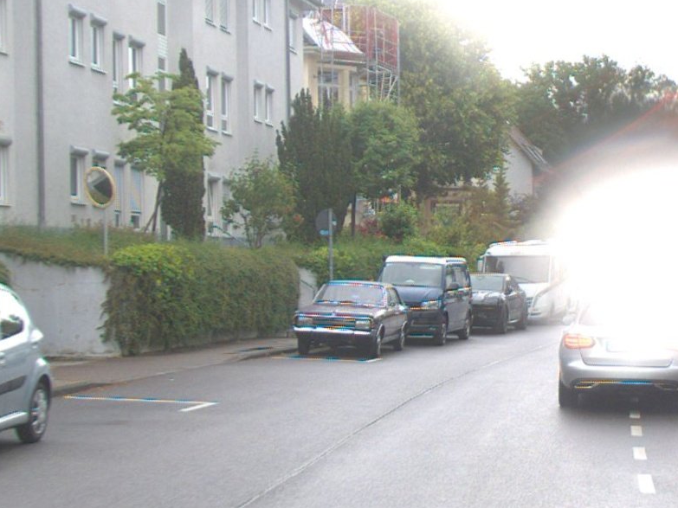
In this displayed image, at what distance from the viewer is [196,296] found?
2763 centimetres

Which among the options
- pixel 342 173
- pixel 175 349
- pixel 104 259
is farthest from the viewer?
pixel 342 173

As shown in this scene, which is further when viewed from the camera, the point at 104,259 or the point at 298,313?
the point at 298,313

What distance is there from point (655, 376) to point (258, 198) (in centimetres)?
1909

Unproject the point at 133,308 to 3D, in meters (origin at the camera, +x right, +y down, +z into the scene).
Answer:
(-3.57, 0.93, 25.41)

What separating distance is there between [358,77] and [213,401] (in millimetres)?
38919

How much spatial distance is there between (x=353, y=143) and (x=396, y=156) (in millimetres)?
1362

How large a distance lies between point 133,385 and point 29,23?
11.1 meters

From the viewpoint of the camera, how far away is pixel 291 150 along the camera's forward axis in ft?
134

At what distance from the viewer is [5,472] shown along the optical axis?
38.2 ft

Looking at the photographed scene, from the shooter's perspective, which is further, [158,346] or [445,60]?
[445,60]

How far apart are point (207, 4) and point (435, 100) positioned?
25.2 meters

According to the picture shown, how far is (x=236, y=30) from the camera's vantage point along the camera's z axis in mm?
41726

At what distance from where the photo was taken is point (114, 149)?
32.4 m

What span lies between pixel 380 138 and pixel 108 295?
17.9 m

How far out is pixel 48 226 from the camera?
2895 cm

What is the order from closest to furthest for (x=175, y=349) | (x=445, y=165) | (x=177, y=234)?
(x=175, y=349) → (x=177, y=234) → (x=445, y=165)

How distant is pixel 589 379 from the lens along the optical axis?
16260mm

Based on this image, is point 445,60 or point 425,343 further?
point 445,60

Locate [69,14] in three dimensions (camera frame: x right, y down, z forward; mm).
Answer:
(-5532, -4761, 30285)

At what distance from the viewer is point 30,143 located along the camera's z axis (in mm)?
28815

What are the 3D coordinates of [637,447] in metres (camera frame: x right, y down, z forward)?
(2.93, 1.82, 13.52)

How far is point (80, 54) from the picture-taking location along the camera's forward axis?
30987 millimetres
